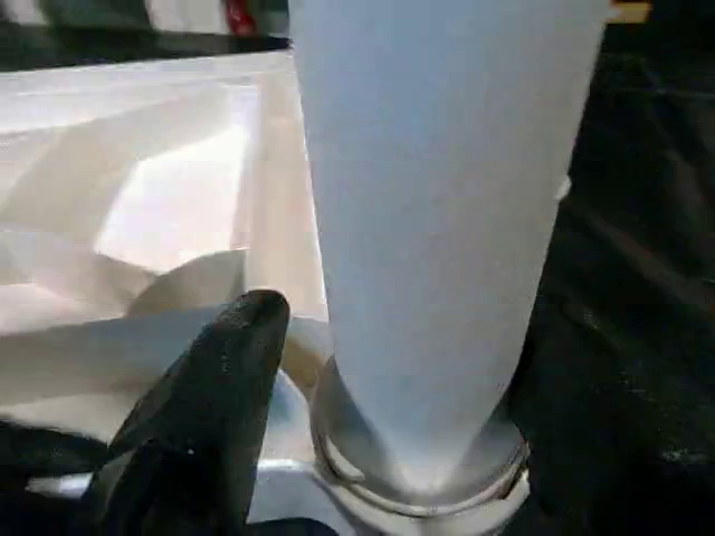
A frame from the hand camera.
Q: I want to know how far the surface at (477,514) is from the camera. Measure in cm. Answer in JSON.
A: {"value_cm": 9.4}
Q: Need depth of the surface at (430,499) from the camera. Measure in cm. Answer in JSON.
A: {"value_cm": 9.1}
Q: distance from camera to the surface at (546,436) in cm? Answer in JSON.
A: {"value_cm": 7.6}
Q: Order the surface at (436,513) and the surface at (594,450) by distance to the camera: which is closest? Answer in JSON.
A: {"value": "surface at (594,450)"}
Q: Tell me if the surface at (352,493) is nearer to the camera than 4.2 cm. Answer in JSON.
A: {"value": false}
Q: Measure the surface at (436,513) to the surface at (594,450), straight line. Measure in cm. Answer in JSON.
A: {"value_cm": 3.9}
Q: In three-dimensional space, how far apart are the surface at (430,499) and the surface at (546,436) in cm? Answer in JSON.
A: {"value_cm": 3.0}
